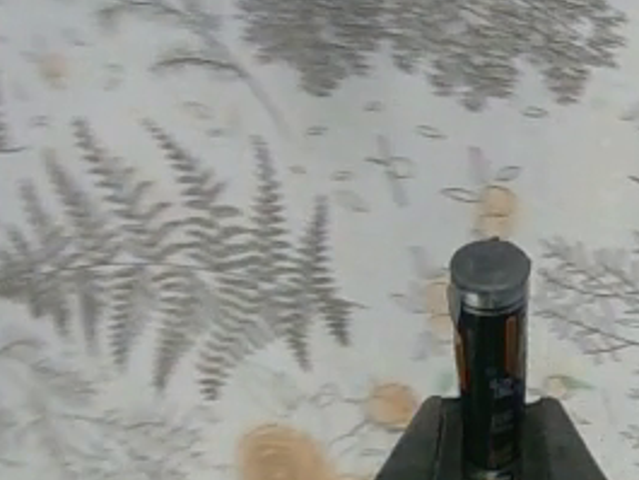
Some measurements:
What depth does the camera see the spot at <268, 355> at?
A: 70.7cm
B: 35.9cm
B: 35.9cm
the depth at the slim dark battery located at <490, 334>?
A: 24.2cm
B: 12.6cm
B: 12.6cm
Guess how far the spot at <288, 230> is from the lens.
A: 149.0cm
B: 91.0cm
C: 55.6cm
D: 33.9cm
D: 33.9cm
